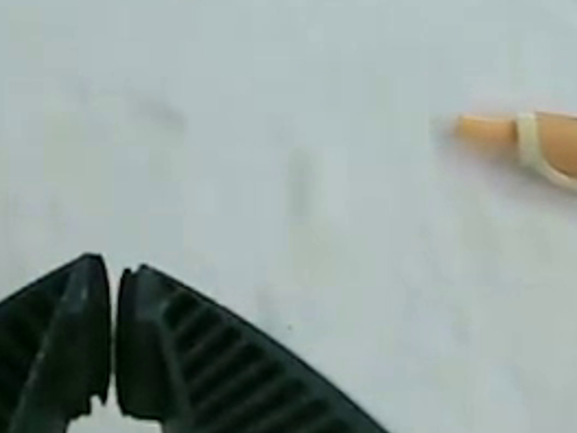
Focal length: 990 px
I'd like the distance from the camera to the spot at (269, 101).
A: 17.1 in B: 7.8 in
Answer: B
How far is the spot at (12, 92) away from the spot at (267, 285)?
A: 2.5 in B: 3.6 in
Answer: A
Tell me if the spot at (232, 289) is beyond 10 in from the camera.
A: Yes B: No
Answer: B
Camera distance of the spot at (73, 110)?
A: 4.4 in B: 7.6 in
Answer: B
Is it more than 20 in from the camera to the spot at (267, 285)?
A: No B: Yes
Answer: A
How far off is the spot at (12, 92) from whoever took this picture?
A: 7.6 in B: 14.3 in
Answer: A
